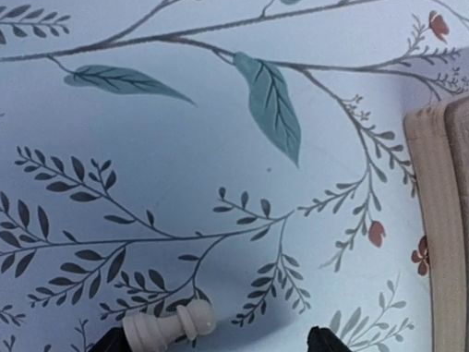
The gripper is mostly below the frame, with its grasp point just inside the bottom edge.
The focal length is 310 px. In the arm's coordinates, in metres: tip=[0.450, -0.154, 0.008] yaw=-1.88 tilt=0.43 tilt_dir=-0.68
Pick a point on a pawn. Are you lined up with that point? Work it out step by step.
Pawn: at (150, 333)
Spot straight below the gripper: (217, 335)
Error right in the image ~ -0.022 m
Error up in the image ~ 0.002 m
Image right, in the arm's axes = (cos(yaw), sin(yaw)) = (cos(-1.88), sin(-1.88)) = (-0.304, -0.953)
Image up, in the arm's axes = (-sin(yaw), cos(yaw)) = (0.953, -0.304)
Move = error right * image right + error up * image up = -0.022 * (-0.304, -0.953) + 0.002 * (0.953, -0.304) = (0.009, 0.020) m
Goal = tip + move = (0.450, -0.154) + (0.009, 0.020) = (0.459, -0.134) m
Length of the move = sqrt(0.009**2 + 0.020**2) = 0.022 m
Lined up (within 0.02 m)? 0.022 >= 0.02, so no
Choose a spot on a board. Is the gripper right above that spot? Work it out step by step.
Board: at (462, 138)
Spot straight below the gripper: (217, 335)
Error right in the image ~ 0.081 m
Error up in the image ~ 0.068 m
Image right, in the arm's axes = (cos(yaw), sin(yaw)) = (cos(-1.88), sin(-1.88)) = (-0.304, -0.953)
Image up, in the arm's axes = (-sin(yaw), cos(yaw)) = (0.953, -0.304)
Move = error right * image right + error up * image up = 0.081 * (-0.304, -0.953) + 0.068 * (0.953, -0.304) = (0.040, -0.098) m
Goal = tip + move = (0.450, -0.154) + (0.040, -0.098) = (0.490, -0.252) m
Length of the move = sqrt(0.040**2 + (-0.098)**2) = 0.106 m
Lined up (within 0.02 m)? 0.106 >= 0.02, so no
